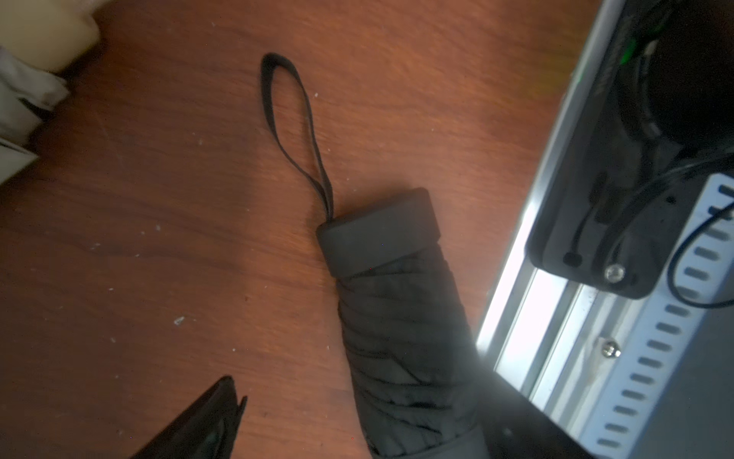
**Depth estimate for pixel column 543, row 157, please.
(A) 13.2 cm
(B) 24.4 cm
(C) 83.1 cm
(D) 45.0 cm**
A

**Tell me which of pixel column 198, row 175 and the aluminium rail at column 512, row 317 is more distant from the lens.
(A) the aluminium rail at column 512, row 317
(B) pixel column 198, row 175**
A

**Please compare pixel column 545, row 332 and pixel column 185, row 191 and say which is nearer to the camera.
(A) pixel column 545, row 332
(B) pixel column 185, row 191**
B

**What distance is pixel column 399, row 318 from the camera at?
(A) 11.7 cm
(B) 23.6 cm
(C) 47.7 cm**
A

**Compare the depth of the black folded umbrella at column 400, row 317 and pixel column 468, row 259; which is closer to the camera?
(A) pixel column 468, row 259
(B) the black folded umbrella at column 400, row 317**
B

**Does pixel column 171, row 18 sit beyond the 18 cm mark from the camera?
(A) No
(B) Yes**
A

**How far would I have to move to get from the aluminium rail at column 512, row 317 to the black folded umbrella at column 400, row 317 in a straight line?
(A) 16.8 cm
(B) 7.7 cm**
B

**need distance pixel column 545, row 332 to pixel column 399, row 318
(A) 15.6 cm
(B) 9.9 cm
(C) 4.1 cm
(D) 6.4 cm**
B

